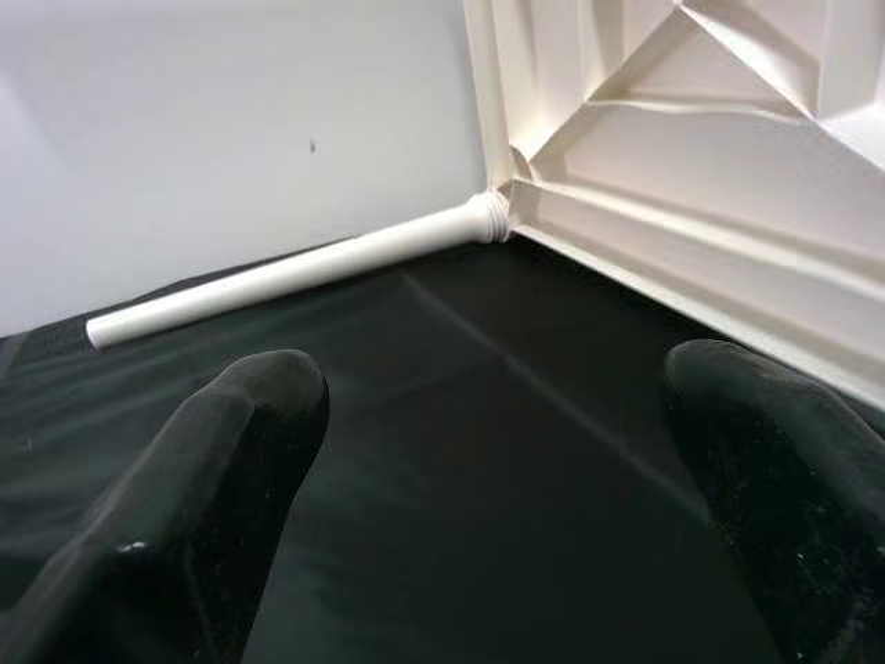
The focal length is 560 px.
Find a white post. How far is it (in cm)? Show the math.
Position in the image: (477, 220)
Endpoints: (86, 326), (506, 212)
Apparent span = sqrt((506 - 86)^2 + (326 - 212)^2) = 435 px
Physical span ≈ 39.5 cm
Distance from the camera = focal length * physical span / apparent span = 560 * 39.5 / 435 = 50.9 cm
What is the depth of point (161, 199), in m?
0.53
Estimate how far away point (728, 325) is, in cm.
35.5
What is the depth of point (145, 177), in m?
0.51
